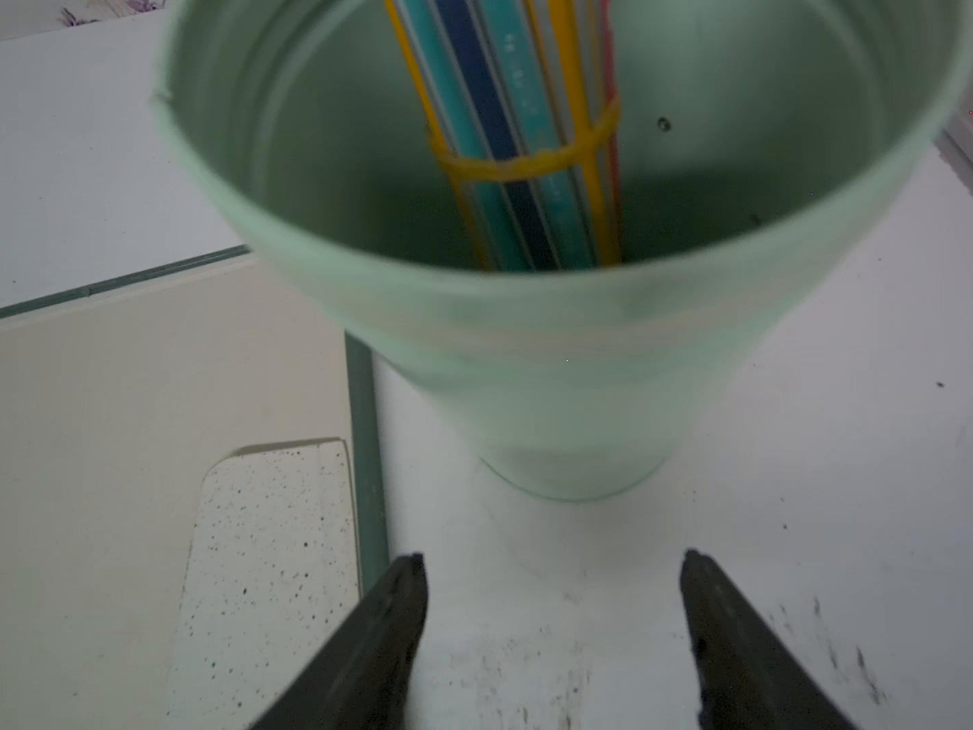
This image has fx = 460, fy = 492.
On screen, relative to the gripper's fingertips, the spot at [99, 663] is lower.
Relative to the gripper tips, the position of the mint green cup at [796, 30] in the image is higher.
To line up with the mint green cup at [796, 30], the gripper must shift right.
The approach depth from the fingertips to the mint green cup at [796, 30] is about 4.2 cm.
